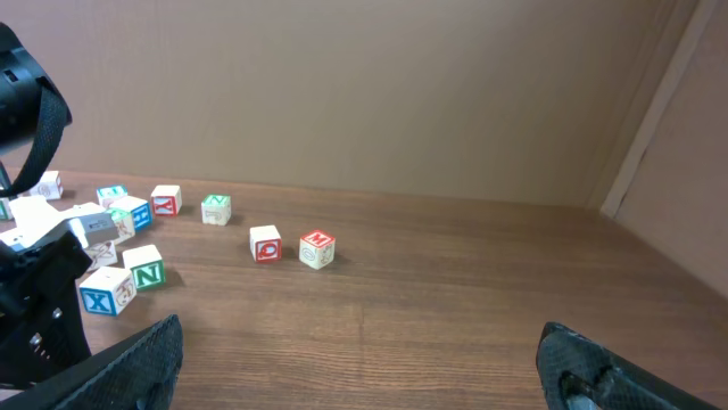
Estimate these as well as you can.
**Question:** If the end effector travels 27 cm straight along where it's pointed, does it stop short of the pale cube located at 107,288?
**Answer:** no

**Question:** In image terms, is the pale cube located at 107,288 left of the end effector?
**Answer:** yes

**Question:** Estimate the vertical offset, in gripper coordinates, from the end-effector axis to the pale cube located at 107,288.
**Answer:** down: 12.8 cm

